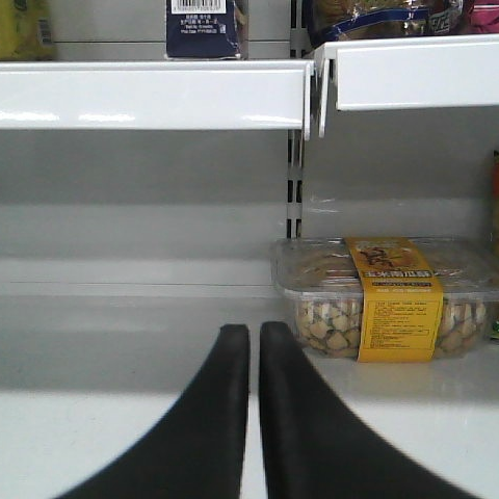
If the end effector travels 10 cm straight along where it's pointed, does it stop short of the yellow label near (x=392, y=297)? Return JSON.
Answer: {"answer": true}
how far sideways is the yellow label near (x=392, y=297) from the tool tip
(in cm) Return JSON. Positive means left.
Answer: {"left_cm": -13.5}
